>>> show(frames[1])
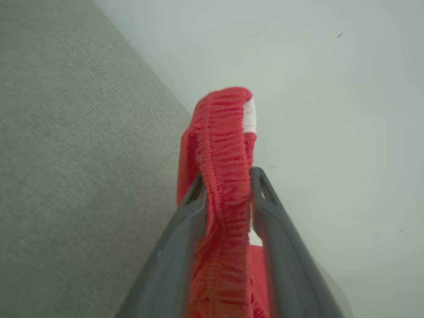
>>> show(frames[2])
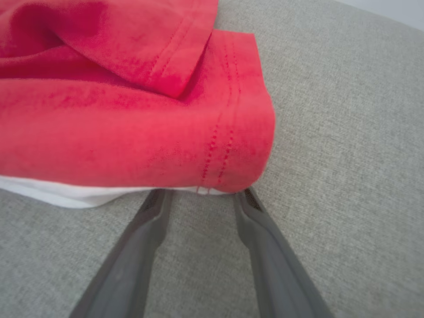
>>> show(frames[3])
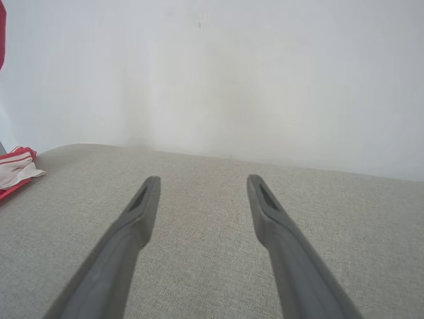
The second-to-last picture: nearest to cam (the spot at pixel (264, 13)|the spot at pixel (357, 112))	the spot at pixel (357, 112)
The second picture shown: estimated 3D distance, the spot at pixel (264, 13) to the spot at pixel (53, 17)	15.0 centimeters
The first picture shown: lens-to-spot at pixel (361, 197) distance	50.8 centimeters
